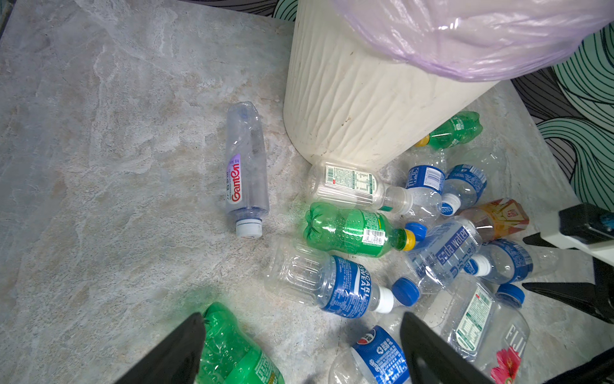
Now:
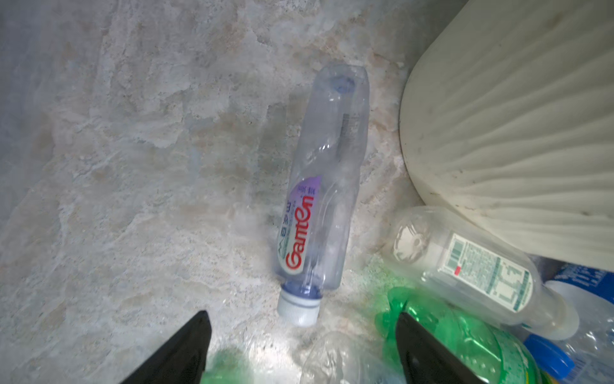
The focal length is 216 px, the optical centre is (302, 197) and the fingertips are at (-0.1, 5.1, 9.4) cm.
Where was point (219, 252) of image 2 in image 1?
[192, 224]
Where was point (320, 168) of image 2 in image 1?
[239, 151]
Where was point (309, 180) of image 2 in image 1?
[234, 157]
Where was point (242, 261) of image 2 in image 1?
[209, 226]
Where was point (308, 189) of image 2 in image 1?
[235, 161]
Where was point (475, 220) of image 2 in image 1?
[333, 158]
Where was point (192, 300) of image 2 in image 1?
[180, 258]
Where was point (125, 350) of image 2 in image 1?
[138, 304]
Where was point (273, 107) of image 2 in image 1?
[208, 136]
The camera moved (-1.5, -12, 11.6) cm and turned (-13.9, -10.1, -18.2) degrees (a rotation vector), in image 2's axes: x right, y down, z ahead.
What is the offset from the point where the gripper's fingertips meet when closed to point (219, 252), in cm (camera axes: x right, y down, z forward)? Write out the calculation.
Match in image 1: (192, 224)
Lens distortion: small
Without the rotation = (192, 224) rotated by (13.9, 10.1, 18.2) degrees = (240, 144)
Disparity in y = 144 - 252 = -108 px
Pixels from centre = 144 - 197 = -53 px
Depth = (focal length · move down - pixels from centre · move ahead) / disparity = (216 · (-12) - (-53) · 11.6) / (-108) = (-2592 - (-614.8)) / (-108) = -1977.2 / (-108) = 18.3 cm
Right of the camera ≈ -7.1 cm
Down from the camera ≈ 4.4 cm
Offset = (right, down, depth) - fingertips = (-7.1, 4.4, 18.3) - (-0.1, 5.1, 9.4) = (-7.0, -0.7, 8.9) cm
Is that point where the fingertips would close? no
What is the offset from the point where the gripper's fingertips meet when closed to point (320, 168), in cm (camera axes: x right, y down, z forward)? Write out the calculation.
Match in image 1: (239, 151)
Lens distortion: small
Without the rotation = (239, 151) rotated by (13.9, 10.1, 18.2) degrees = (301, 82)
Disparity in y = 82 - 168 = -86 px
Pixels from centre = 82 - 197 = -115 px
Depth = (focal length · move down - pixels from centre · move ahead) / disparity = (216 · (-12) - (-115) · 11.6) / (-86) = (-2592 - (-1334)) / (-86) = -1258 / (-86) = 14.6 cm
Right of the camera = (x - centre x) · depth / focal length = (320 - 302) · 14.6 / 216 = 1.2 cm
Down from the camera = (y - centre y) · depth / focal length = (168 - 197) · 14.6 / 216 = -2.0 cm
Offset = (right, down, depth) - fingertips = (1.2, -2.0, 14.6) - (-0.1, 5.1, 9.4) = (1.3, -7.1, 5.2) cm
Is that point where the fingertips would close? no
